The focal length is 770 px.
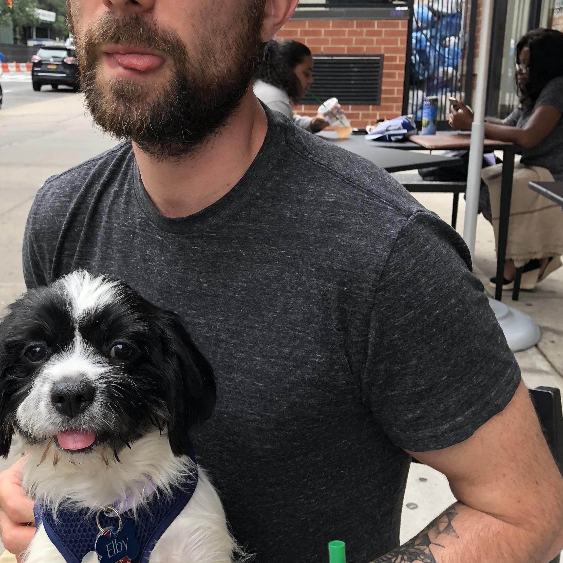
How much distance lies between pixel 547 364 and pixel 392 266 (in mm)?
4326

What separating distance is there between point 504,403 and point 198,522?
0.68 meters

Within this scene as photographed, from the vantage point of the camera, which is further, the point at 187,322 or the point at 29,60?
the point at 29,60

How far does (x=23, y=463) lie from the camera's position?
188 centimetres

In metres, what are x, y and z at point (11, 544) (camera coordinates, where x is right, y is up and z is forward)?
(-0.67, -0.65, 1.85)

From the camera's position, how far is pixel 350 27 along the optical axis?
549 inches

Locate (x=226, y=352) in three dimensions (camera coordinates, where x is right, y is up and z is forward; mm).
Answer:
(-124, -158, 1717)

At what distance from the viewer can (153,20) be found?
1.67 m

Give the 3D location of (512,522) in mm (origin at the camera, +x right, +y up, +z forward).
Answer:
(477, -502, 1660)

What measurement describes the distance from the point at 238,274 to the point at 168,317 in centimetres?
19

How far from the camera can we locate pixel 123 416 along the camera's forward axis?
154 centimetres

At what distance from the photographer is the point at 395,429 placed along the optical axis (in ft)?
5.52

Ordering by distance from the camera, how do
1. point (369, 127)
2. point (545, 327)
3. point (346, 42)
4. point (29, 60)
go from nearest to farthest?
point (545, 327) < point (369, 127) < point (346, 42) < point (29, 60)

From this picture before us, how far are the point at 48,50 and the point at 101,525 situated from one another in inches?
1620

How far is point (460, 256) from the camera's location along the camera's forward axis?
5.76ft

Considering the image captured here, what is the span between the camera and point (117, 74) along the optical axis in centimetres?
169

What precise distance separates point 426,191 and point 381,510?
5426 mm

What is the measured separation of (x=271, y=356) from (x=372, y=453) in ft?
1.21

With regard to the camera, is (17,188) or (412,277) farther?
(17,188)

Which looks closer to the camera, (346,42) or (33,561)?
(33,561)

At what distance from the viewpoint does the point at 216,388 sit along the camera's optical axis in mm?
1693

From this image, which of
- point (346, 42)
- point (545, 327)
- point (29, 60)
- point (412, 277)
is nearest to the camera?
point (412, 277)

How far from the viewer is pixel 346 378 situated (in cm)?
167
